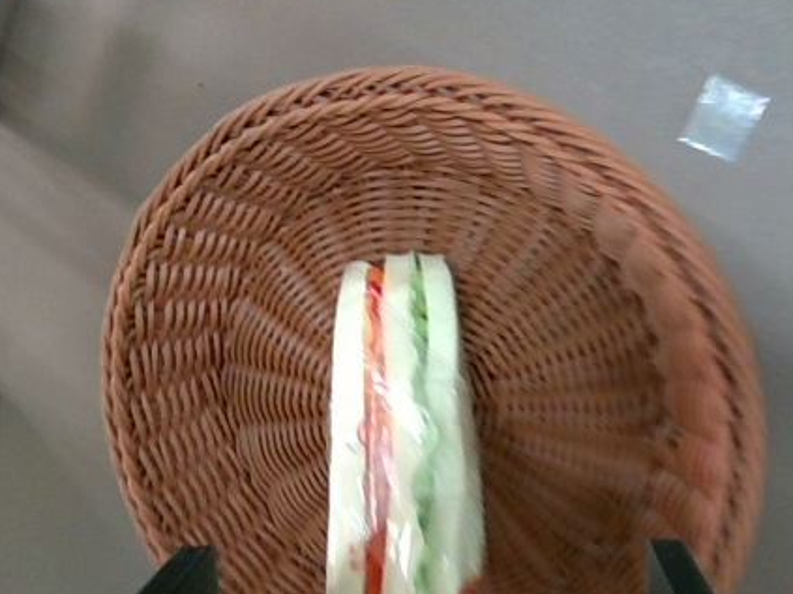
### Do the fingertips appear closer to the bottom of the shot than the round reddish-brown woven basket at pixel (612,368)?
Yes.

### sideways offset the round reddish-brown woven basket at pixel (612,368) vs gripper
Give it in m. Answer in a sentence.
For the fingers to line up with the round reddish-brown woven basket at pixel (612,368), the hand should shift 0.07 m to the right.

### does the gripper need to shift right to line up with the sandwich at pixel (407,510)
no

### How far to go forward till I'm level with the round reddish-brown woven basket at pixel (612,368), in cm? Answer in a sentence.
In the gripper's forward direction, the gap from the tips to the round reddish-brown woven basket at pixel (612,368) measures 16 cm.

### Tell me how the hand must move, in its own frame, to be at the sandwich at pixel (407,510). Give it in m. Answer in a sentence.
You'd move 0.01 m to the left, 0.04 m down and 0.08 m forward.

